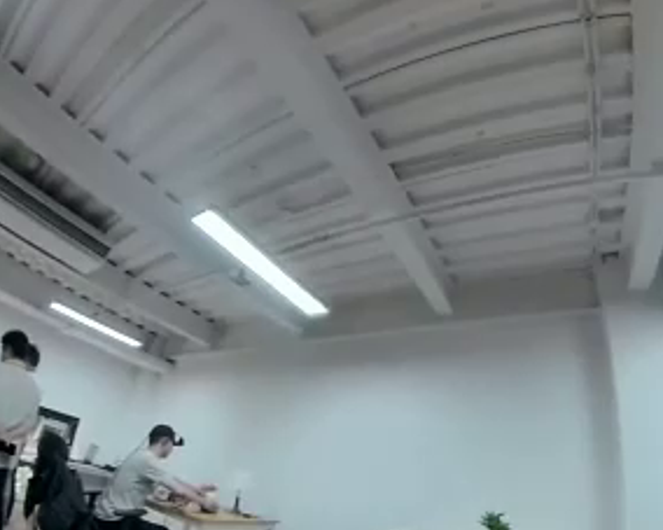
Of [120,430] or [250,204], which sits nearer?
[250,204]

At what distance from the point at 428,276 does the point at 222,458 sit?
298.6cm

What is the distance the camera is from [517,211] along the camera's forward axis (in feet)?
7.327

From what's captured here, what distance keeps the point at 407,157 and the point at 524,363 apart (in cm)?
175.8

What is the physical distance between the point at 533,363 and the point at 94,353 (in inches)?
222.76

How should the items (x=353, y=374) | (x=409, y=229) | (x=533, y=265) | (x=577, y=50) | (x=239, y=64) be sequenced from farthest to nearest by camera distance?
(x=353, y=374)
(x=533, y=265)
(x=409, y=229)
(x=239, y=64)
(x=577, y=50)

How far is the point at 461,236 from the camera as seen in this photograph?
2570 millimetres

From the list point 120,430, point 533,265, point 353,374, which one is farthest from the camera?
point 120,430

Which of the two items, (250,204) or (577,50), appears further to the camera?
(250,204)

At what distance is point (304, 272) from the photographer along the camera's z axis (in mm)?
3385

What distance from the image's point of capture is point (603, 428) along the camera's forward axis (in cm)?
180.1

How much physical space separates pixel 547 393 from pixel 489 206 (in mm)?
1450

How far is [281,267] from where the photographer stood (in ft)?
7.649

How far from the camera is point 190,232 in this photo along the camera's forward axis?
2.924 metres

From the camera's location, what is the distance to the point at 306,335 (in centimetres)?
370.5

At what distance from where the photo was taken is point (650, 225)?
1554mm

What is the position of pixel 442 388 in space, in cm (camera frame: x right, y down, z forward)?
(89.4, 99.9, 264.5)

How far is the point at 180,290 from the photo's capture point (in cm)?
413.2

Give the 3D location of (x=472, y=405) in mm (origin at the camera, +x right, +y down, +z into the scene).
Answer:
(1087, 1073, 2431)

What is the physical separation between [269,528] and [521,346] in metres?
2.507

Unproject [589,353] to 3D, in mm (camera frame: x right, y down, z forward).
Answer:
(1929, 597, 2143)

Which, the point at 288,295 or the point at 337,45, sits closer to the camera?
the point at 337,45

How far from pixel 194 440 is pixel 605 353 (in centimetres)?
444.1
